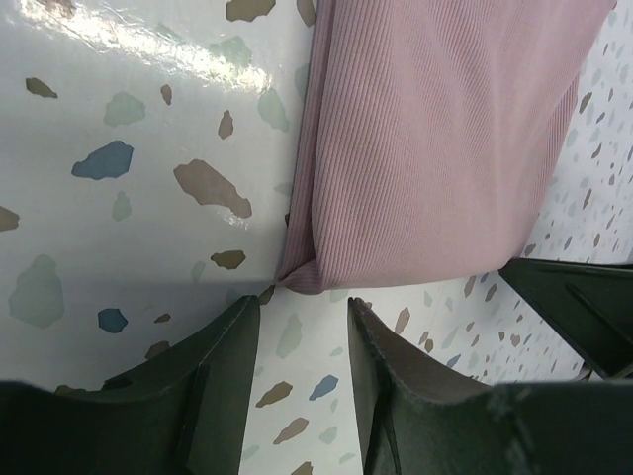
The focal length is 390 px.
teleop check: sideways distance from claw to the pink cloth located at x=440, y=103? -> Approximately 5.8 cm to the right.
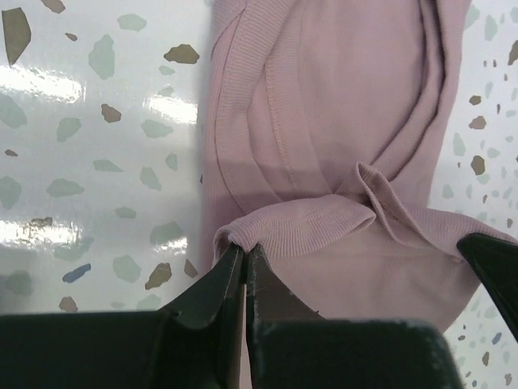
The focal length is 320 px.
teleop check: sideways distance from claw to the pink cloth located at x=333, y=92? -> Approximately 5.6 cm to the right.
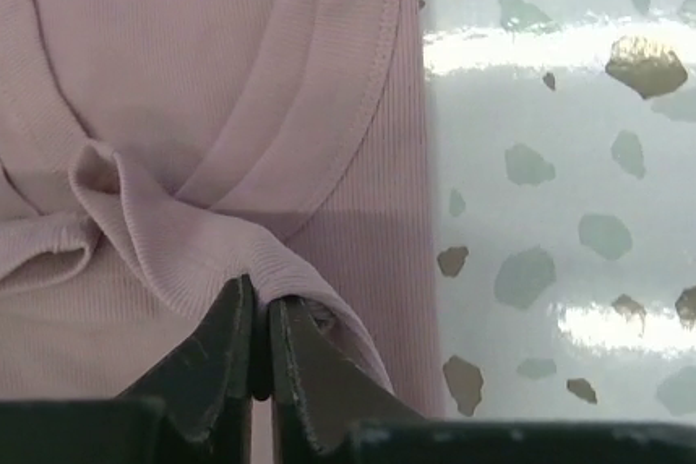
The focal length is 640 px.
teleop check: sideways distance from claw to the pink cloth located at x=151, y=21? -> Approximately 3.8 cm to the left.
